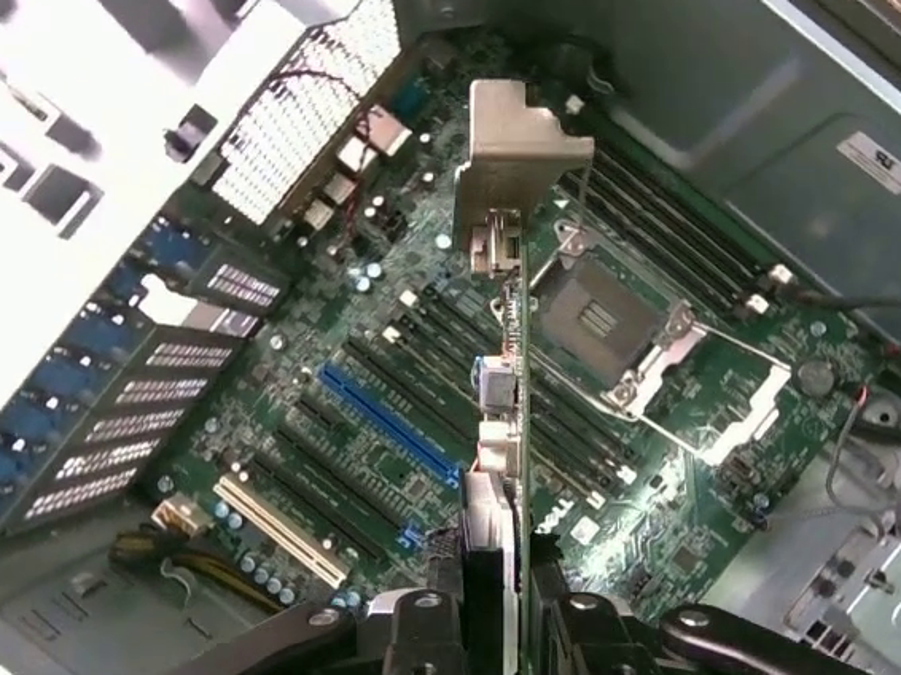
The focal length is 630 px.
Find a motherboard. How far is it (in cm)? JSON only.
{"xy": [325, 454], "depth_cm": 34.3}
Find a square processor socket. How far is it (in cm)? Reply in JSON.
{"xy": [594, 316], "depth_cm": 34.3}
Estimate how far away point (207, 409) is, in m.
0.34
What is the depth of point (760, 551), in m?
0.35
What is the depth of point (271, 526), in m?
0.33
